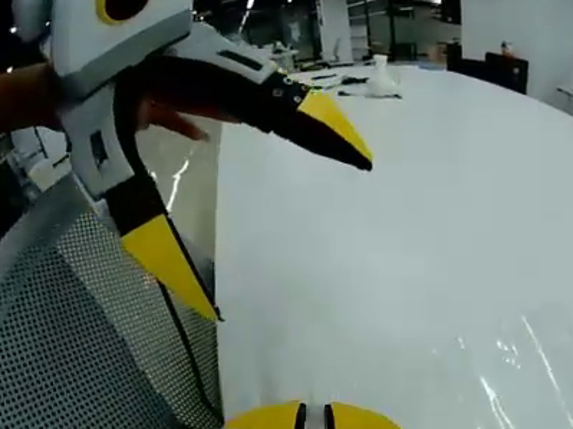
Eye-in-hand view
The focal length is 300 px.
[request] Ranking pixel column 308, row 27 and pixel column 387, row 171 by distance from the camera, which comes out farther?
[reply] The more distant is pixel column 308, row 27.
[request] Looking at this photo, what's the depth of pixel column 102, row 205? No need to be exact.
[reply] Somewhere near 12 cm.
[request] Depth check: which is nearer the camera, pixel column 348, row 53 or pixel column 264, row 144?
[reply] Should be pixel column 264, row 144.
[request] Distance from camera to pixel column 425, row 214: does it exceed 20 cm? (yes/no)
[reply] yes
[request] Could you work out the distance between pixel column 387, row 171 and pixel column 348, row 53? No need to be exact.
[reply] About 655 cm.
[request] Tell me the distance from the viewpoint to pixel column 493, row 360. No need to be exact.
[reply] I'd estimate 16 cm.
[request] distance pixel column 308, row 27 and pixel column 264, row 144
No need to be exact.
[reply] My estimate is 644 cm.
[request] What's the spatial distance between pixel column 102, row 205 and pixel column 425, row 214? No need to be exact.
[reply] Roughly 31 cm.
